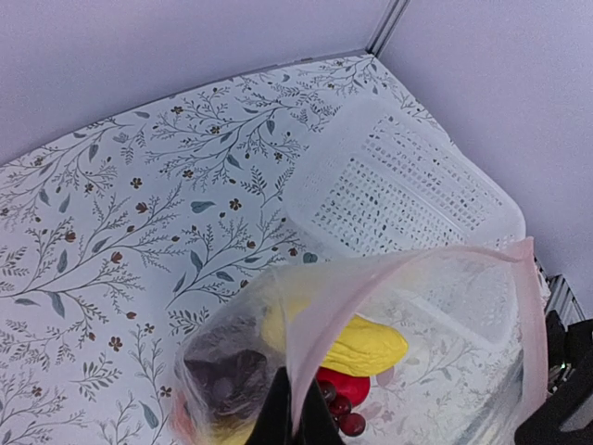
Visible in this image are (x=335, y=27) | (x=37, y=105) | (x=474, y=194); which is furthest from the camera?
(x=335, y=27)

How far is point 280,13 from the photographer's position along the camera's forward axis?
1.540 feet

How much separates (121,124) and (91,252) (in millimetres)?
208

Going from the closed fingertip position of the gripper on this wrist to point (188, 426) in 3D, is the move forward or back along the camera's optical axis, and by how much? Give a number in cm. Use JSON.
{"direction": "forward", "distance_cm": 18.7}

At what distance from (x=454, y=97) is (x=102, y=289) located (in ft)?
2.477

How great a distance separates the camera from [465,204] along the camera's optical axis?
0.476 m

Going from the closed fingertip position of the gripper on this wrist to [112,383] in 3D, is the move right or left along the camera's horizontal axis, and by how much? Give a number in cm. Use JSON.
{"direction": "left", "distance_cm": 20.4}

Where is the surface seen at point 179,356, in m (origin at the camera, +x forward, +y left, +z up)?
(0.312, 0.127, -0.153)

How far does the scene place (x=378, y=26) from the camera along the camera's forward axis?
652 millimetres

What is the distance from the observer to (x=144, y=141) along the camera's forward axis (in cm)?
42.4

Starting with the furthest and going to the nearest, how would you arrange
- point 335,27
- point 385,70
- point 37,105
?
point 385,70 → point 335,27 → point 37,105

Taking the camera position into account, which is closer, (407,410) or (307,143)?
(407,410)

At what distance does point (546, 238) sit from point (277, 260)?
615 millimetres

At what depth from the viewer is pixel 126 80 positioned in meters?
0.403

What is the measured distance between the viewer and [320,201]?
45.5cm

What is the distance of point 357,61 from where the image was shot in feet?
2.138

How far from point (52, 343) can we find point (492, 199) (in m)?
0.657

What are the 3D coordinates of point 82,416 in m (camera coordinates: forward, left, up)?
(0.254, 0.239, -0.225)

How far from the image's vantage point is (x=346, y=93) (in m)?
0.585

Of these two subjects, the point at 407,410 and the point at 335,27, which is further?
the point at 335,27

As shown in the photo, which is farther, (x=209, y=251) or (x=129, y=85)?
(x=129, y=85)

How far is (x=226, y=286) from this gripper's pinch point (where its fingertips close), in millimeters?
289

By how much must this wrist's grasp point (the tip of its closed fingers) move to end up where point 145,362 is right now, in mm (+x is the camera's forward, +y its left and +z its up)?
(212, 168, -110)

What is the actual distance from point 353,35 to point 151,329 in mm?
700

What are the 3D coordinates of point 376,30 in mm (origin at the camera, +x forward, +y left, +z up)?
(662, -203, 461)

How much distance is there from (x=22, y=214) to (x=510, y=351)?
0.803 meters

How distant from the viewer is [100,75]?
14.32 inches
